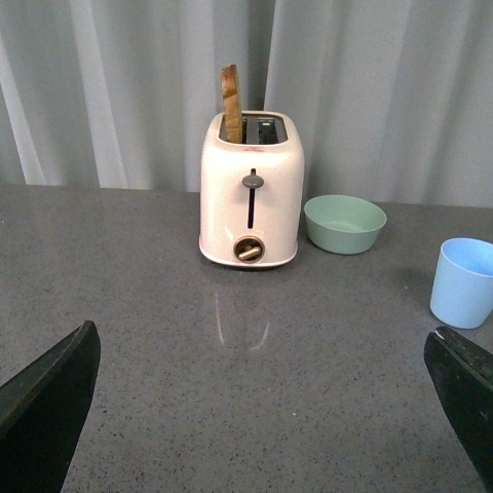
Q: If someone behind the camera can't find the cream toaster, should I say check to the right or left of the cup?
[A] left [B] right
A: A
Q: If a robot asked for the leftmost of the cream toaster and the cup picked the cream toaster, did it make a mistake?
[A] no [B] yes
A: A
